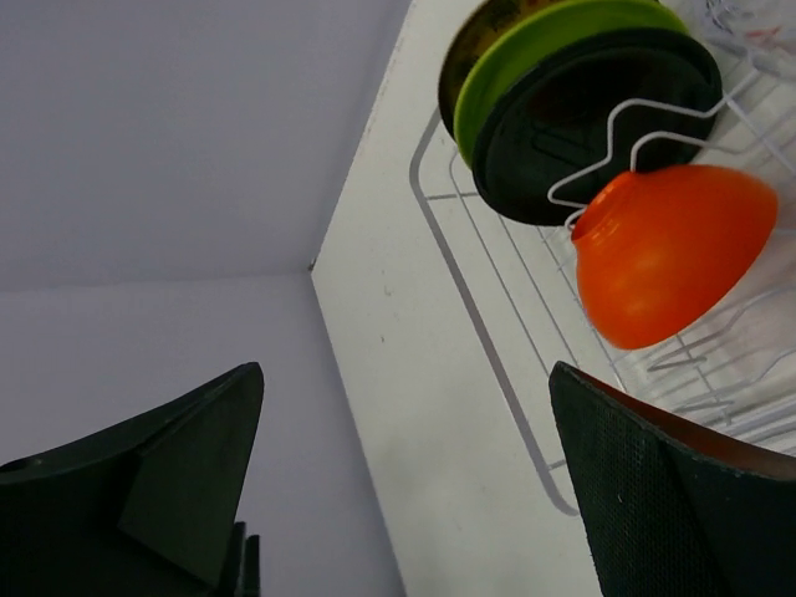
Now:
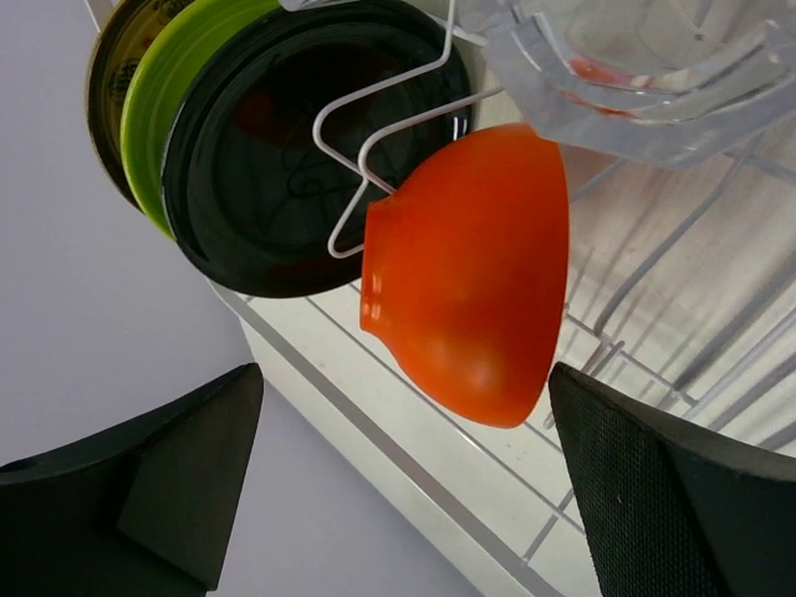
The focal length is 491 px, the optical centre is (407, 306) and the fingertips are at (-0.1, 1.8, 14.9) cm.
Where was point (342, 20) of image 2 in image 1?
[662, 47]
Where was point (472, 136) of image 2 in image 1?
[710, 167]
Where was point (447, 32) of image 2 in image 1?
[723, 97]
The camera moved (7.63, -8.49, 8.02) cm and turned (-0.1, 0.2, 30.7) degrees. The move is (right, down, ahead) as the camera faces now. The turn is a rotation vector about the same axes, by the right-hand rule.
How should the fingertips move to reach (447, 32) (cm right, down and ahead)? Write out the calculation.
Same point in image 1: (723, 97)
Lens distortion: small
Corrected for the turn = (723, 97) rotated by (0.1, -0.2, -30.7) degrees = (570, -35)
Parallax in x = 570 − 447 = 123 px
Pixels from centre = 570 − 407 = 163 px
Depth = (focal length × move right − pixels from centre × move ahead) ÷ parallax = (491 × 7.63 − 163 × 8.02) ÷ 123 = (3746.33 − 1307.26) ÷ 123 = 2439.07 ÷ 123 = 19.8 cm
Right of the camera = (x − centre x) × depth ÷ focal length = (447 − 407) × 19.8 ÷ 491 = 1.6 cm
Down from the camera = (y − centre y) × depth ÷ focal length = (32 − 306) × 19.8 ÷ 491 = -11.0 cm
Offset = (right, down, depth) − fingertips = (1.6, -11.0, 19.8) − (-0.1, 1.8, 14.9) = (1.7, -12.8, 4.9) cm
Between the fingers? no
